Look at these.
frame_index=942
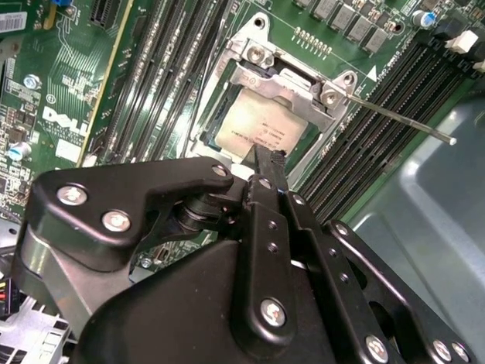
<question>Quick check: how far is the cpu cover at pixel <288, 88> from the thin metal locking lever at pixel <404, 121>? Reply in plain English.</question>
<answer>The direct distance between the cpu cover at pixel <288, 88> and the thin metal locking lever at pixel <404, 121> works out to 6.0 centimetres.</answer>
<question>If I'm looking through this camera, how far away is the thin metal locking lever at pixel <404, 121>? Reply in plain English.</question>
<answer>Relative to the camera, the thin metal locking lever at pixel <404, 121> sits at a depth of 12.1 centimetres.</answer>
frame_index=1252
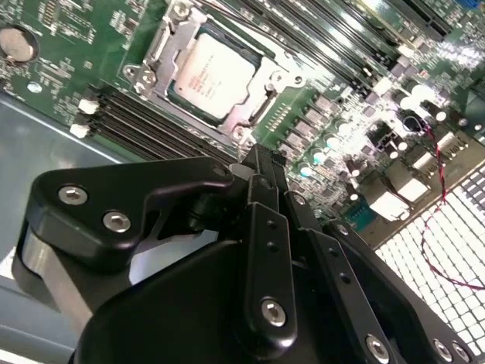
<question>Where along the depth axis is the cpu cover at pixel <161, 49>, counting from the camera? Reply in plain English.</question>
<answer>The distance between the camera and the cpu cover at pixel <161, 49> comes out to 18.5 centimetres.</answer>
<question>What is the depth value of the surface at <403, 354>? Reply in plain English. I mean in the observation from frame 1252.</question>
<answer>The surface at <403, 354> lies at roughly 8.1 centimetres from the camera.</answer>
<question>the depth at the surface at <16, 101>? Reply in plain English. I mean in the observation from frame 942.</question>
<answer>Looking through the camera, the surface at <16, 101> is about 16.7 centimetres away.</answer>
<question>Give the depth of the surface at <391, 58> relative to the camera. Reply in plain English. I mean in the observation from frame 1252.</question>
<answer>From the lens, the surface at <391, 58> is about 18.3 centimetres away.</answer>
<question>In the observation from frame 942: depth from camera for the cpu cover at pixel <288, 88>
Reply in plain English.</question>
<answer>The estimated depth of the cpu cover at pixel <288, 88> from the camera is 15.7 centimetres.</answer>
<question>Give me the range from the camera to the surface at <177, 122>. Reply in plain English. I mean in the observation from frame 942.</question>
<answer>Seen from the camera, the surface at <177, 122> lies at a depth of 17.4 centimetres.</answer>
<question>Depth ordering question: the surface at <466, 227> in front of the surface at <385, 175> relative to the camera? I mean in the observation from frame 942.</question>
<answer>yes</answer>
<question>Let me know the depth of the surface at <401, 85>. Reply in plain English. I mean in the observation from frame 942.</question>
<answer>From where the picture was taken, the surface at <401, 85> is about 16.5 centimetres away.</answer>
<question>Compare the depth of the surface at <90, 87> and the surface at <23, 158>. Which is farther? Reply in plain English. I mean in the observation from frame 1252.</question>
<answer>Comparing the surface at <23, 158> and the surface at <90, 87>, the more distant object is the surface at <23, 158>.</answer>
